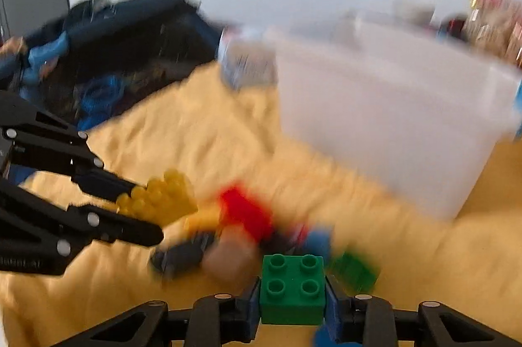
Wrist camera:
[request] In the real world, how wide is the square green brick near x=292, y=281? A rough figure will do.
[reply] Roughly 3cm
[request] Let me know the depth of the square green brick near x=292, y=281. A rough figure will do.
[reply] Roughly 13cm
